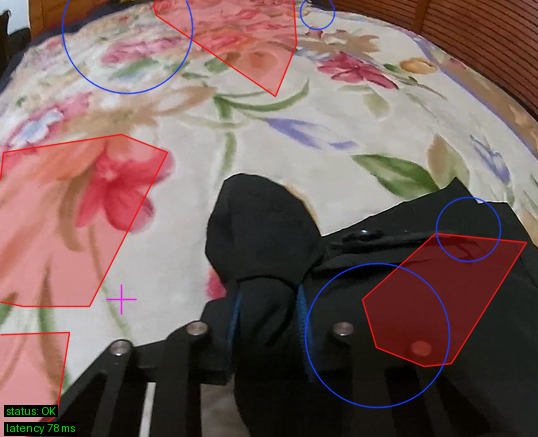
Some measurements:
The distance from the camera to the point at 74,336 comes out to 12 cm.
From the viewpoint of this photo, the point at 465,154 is 24 cm away.
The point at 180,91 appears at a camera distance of 29 cm.
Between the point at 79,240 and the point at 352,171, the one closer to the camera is the point at 79,240.
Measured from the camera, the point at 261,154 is 22 cm away.
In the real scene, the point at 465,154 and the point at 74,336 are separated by 41 cm, point to point.
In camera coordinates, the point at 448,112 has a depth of 31 cm.
